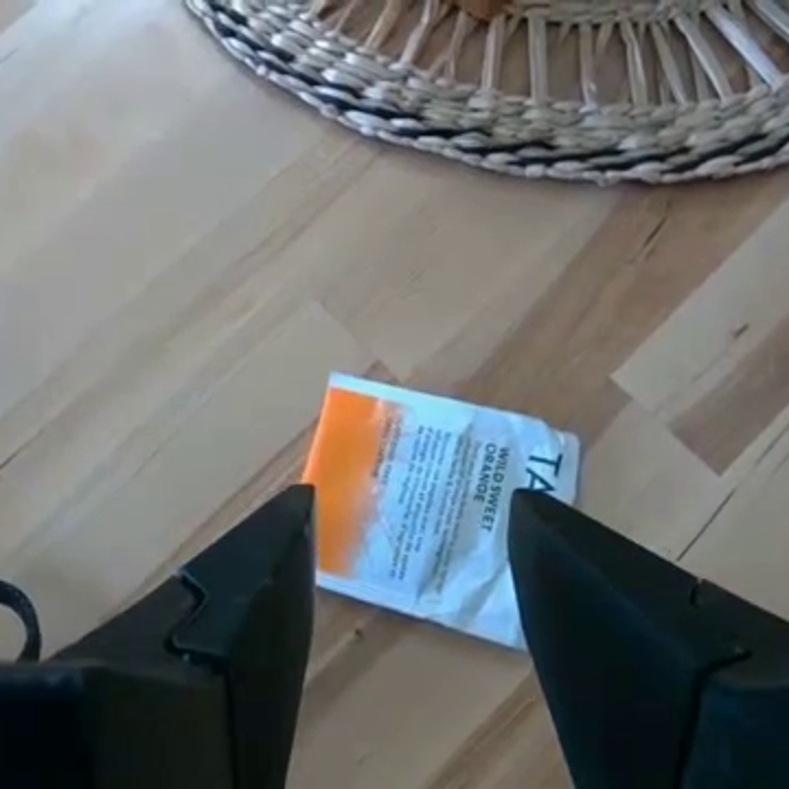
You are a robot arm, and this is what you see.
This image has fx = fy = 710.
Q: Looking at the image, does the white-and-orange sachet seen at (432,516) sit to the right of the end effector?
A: yes
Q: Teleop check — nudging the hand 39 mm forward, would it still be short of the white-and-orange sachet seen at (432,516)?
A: yes
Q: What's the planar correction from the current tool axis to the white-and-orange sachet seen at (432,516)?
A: right by 11 mm, down by 48 mm
